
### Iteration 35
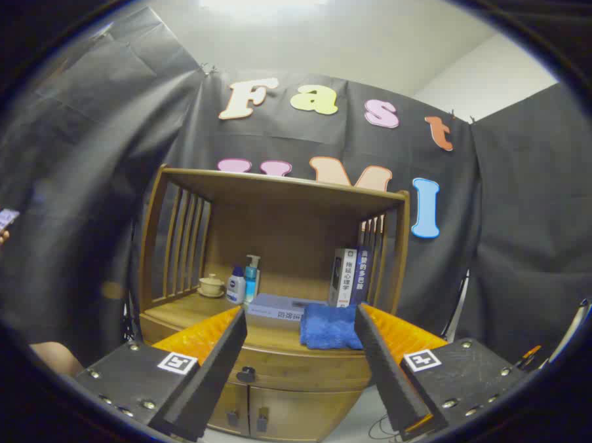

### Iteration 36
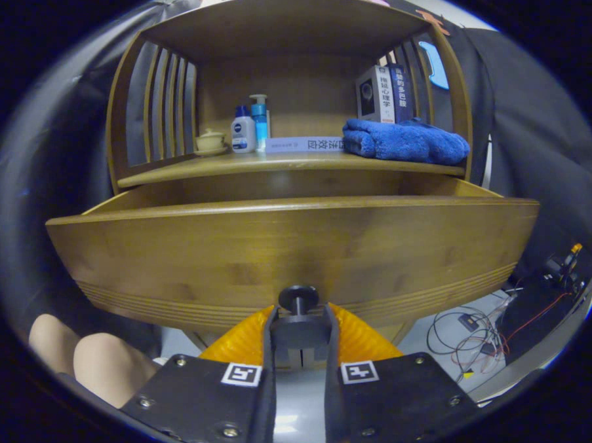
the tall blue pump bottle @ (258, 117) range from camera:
45.5 centimetres
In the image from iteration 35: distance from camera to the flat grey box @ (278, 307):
54.6 centimetres
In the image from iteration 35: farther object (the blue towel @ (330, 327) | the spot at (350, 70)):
the spot at (350, 70)
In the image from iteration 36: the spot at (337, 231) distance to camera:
12.3 centimetres
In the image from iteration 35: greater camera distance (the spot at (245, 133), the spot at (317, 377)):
the spot at (245, 133)
